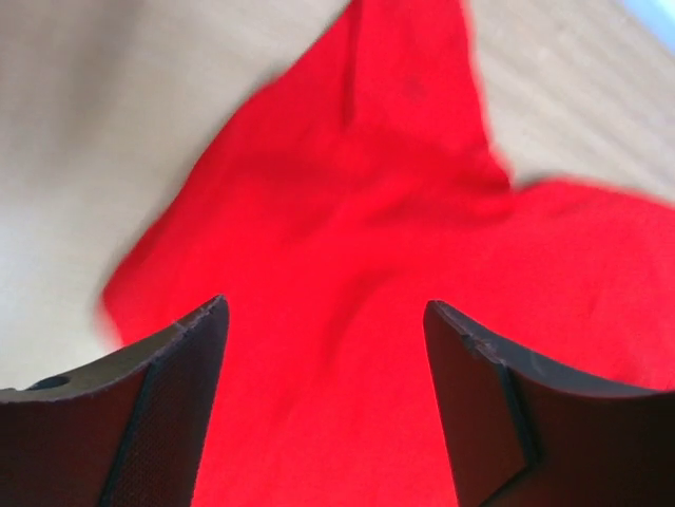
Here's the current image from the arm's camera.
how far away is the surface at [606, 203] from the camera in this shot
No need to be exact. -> 387mm.
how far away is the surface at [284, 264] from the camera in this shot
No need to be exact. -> 279mm.
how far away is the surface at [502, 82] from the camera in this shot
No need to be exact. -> 320mm.
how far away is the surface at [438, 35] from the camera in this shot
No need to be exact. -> 290mm.
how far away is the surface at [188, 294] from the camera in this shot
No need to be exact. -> 259mm.
